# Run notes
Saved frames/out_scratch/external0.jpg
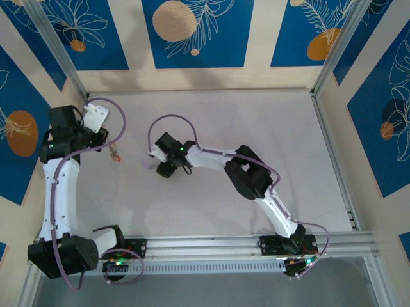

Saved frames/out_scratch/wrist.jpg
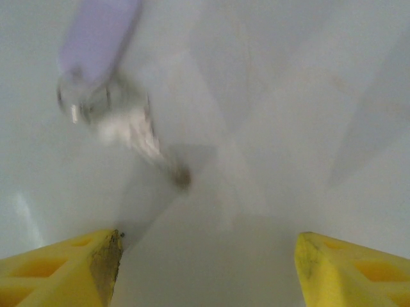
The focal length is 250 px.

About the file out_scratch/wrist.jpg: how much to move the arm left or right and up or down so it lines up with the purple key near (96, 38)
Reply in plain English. The lateral and vertical move bringing the gripper in line with the purple key near (96, 38) is 4.4 cm to the left and 6.9 cm up.
